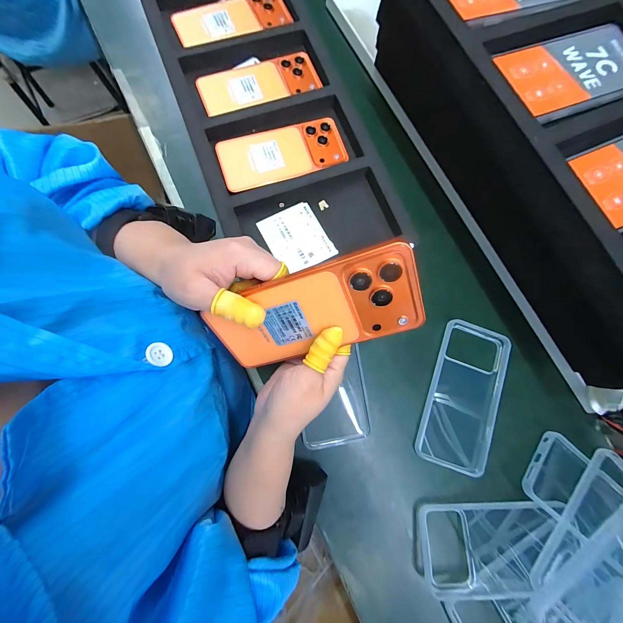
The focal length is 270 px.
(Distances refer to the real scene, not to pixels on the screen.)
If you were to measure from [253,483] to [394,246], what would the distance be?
0.699ft

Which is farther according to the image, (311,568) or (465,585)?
(311,568)

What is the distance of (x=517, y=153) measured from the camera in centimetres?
24.8

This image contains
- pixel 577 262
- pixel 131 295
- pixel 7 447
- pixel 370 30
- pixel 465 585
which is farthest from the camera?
pixel 370 30

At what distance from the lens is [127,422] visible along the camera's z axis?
0.183 m

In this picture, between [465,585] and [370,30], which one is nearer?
[465,585]

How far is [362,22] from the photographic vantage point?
40.7 centimetres

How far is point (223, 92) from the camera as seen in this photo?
37.6cm

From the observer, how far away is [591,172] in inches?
9.43

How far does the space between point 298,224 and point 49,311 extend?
258 mm

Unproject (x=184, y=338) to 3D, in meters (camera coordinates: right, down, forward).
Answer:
(-0.112, 0.023, 0.241)

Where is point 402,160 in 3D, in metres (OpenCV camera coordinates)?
(0.132, -0.218, 0.397)

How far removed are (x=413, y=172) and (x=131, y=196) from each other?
35.8 cm

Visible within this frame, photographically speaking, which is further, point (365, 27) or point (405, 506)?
point (365, 27)

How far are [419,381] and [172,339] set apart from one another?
272mm

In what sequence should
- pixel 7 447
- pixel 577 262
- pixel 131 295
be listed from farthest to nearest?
pixel 577 262, pixel 131 295, pixel 7 447

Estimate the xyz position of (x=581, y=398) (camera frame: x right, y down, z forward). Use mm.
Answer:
(327, 105, 331)

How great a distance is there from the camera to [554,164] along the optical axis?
227 millimetres

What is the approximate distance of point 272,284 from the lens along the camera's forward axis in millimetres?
197

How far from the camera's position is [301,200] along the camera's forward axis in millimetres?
355

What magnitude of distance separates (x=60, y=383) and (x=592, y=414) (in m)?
0.523

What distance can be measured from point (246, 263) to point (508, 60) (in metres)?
0.319

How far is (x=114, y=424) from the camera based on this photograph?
0.178m
